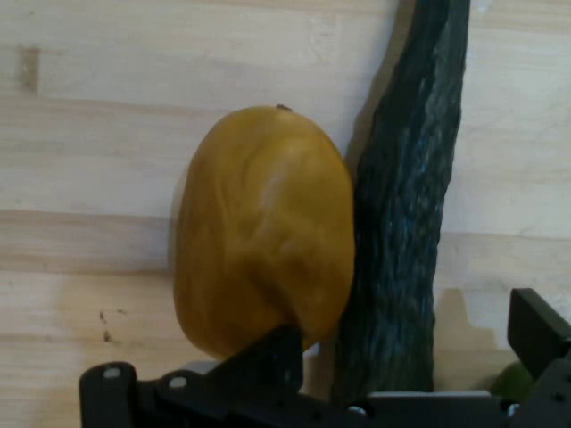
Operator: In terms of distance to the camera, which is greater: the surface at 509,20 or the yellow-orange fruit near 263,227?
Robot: The surface at 509,20 is further away.
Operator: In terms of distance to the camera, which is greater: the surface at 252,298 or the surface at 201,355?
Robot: The surface at 201,355 is further away.
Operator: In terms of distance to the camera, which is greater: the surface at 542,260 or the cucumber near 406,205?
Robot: The surface at 542,260 is further away.
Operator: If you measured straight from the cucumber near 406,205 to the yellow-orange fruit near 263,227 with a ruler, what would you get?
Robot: That's roughly 6.3 cm.
